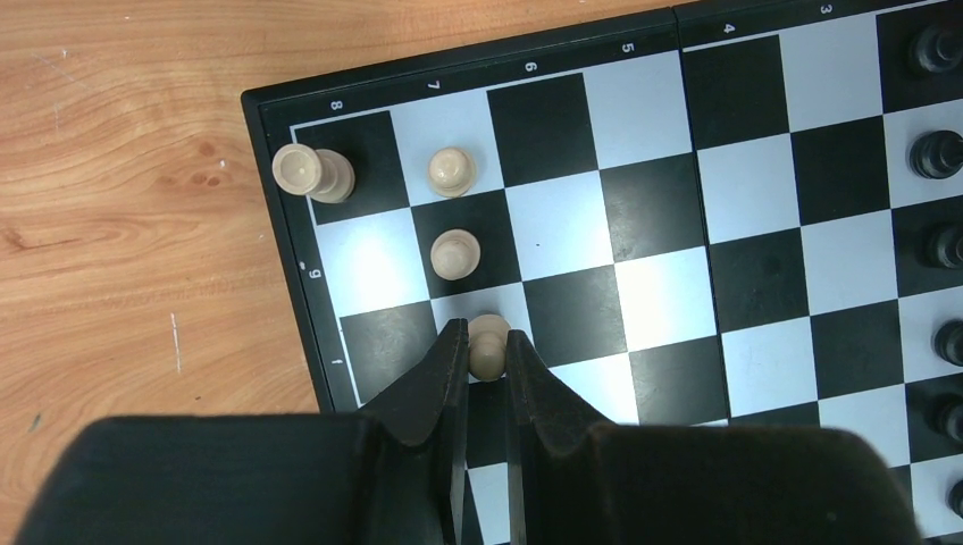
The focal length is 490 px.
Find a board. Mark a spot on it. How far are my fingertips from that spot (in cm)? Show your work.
Where the fingertips would meet: pixel (487, 338), depth ≈ 14.9 cm
Board: pixel (700, 209), depth ≈ 16.3 cm
Forward = object depth - fingertip depth = 16.3 - 14.9 = 1.4 cm
Right of the fingertips ≈ 7.1 cm
Down from the fingertips ≈ -4.1 cm
Straight-line distance = √(forward² + right² + down²) = √(1.4² + 7.1² + (-4.1)²) = 8.3 cm
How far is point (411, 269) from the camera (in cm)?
16.4
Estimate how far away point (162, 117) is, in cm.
17.1
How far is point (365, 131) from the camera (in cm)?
15.8
